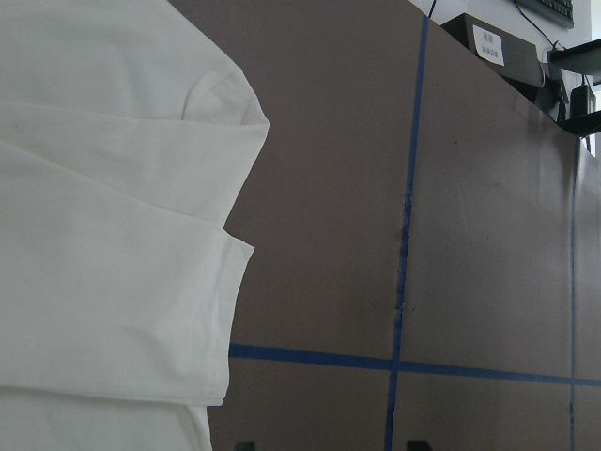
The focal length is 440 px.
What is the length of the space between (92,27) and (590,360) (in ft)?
2.66

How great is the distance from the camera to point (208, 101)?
32.5cm

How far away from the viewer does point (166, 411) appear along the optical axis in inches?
11.03

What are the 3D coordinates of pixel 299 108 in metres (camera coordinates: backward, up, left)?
(-0.379, 0.104, 0.002)

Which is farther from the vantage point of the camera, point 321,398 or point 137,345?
point 321,398

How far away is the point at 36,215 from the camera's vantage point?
24.8 cm

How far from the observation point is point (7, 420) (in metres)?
0.23

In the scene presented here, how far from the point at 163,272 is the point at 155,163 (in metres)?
0.07

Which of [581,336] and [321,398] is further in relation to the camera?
[581,336]

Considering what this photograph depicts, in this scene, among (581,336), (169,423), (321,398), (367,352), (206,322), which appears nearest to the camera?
(169,423)

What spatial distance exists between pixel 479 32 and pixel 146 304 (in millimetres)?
636

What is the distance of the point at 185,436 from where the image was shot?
0.936ft

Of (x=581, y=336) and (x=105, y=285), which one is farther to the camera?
(x=581, y=336)

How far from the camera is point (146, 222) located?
0.943 feet

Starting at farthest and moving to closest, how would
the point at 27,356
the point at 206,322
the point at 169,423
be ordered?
1. the point at 206,322
2. the point at 169,423
3. the point at 27,356

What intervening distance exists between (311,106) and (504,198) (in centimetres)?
33.5

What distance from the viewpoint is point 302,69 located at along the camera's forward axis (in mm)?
386

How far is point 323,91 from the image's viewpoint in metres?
0.40

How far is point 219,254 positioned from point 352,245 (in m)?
0.14

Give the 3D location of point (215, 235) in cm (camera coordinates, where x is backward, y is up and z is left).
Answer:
(-31.7, -0.5, 6.2)

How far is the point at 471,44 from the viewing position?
648 millimetres

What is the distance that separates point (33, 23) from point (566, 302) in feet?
2.43

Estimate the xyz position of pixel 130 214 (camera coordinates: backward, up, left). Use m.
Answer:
(-0.282, 0.009, 0.110)
